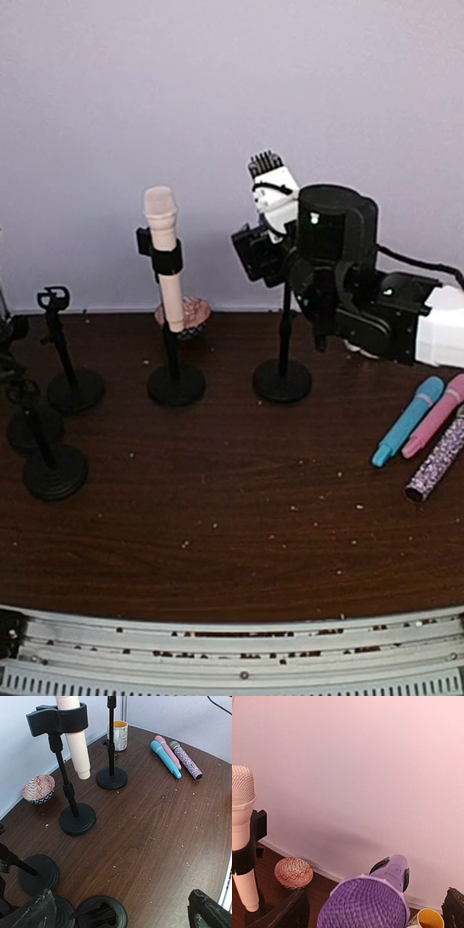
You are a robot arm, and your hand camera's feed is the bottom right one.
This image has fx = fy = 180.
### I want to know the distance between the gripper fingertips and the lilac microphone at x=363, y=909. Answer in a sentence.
The separation between the fingertips and the lilac microphone at x=363, y=909 measures 0.026 m.

